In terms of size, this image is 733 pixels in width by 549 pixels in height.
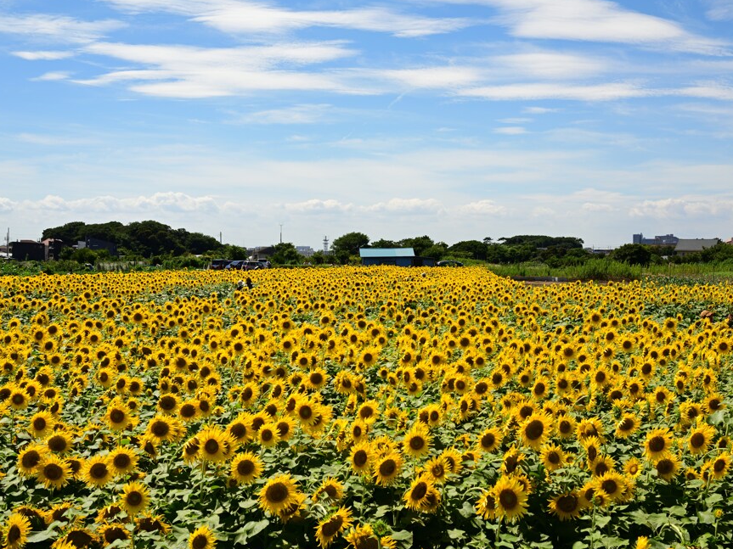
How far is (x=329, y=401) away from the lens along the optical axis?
23.5 ft

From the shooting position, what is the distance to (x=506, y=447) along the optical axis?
5817 mm

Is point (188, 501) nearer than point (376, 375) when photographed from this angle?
Yes

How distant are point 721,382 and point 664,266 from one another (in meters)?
41.1

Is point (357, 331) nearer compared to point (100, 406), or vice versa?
point (100, 406)

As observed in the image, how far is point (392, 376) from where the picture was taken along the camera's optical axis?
721cm

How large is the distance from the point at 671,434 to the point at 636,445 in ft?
2.07

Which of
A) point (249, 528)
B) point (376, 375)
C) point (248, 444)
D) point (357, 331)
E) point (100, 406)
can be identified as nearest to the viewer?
point (249, 528)

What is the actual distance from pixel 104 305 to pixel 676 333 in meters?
10.4

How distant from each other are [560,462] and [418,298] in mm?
12950

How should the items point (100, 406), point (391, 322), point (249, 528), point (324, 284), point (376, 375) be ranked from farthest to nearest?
point (324, 284)
point (391, 322)
point (376, 375)
point (100, 406)
point (249, 528)

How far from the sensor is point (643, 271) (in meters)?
42.4

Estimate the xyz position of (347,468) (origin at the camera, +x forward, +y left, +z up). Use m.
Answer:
(5.06, 0.13, -1.34)

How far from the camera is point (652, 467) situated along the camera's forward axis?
5333mm

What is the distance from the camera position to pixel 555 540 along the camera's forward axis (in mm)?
4950

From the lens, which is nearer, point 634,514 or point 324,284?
point 634,514

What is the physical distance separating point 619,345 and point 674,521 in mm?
4692

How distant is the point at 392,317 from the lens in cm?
1306

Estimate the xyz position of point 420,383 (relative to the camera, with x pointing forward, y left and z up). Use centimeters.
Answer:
(701, -52, -105)

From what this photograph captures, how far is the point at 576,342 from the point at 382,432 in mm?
4134

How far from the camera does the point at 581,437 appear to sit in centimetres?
530

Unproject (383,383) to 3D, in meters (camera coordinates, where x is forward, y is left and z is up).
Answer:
(8.08, -0.19, -1.20)

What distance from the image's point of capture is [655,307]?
19.7 meters
